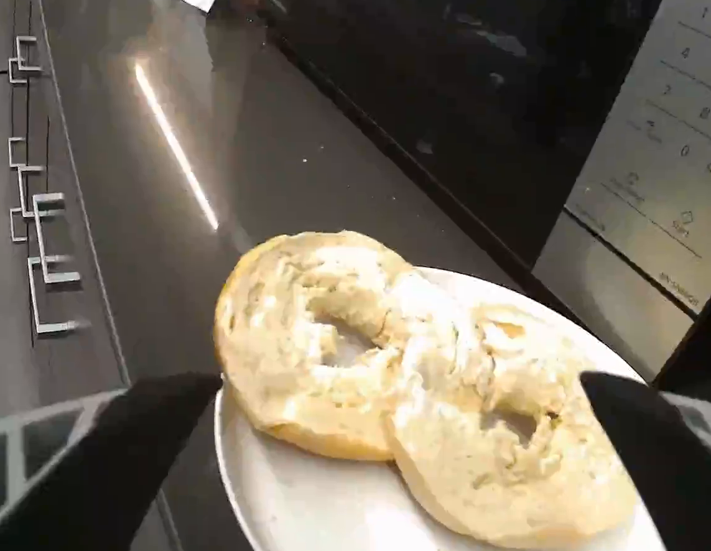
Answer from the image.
depth from camera for the bagel seen at (x=420, y=376)
(1) 7.9 inches
(2) 12.4 inches
(3) 19.5 inches
Answer:
1
Depth estimate for the surface at (x=321, y=421), please.
(1) 7.7 inches
(2) 5.0 inches
(3) 3.2 inches
(4) 2.1 inches
Answer:
1
Estimate the distance between the camera and the surface at (x=239, y=294).
(1) 4.2 inches
(2) 29.0 inches
(3) 8.0 inches
(4) 15.2 inches
Answer:
3
How far off is the surface at (x=236, y=206) from whoever took this picture?
(1) 24.1 inches
(2) 44.7 inches
(3) 12.9 inches
(4) 7.0 inches
Answer:
3
Which one is farther, camera-wise: the surface at (x=636, y=351) or the surface at (x=73, y=71)?
(1) the surface at (x=636, y=351)
(2) the surface at (x=73, y=71)
Answer:
2
Along the viewing direction, how far away is the surface at (x=96, y=446)?
(1) 0.7 inches
(2) 3.4 inches
(3) 1.6 inches
Answer:
2
Compute the depth of the surface at (x=0, y=277) in camera coordinates.
(1) 22.1 inches
(2) 57.2 inches
(3) 92.1 inches
(4) 35.5 inches
Answer:
2
What's the length of the vector from the bagel seen at (x=420, y=376) to the surface at (x=0, y=277)?
(1) 60.5 inches
(2) 38.5 inches
Answer:
1
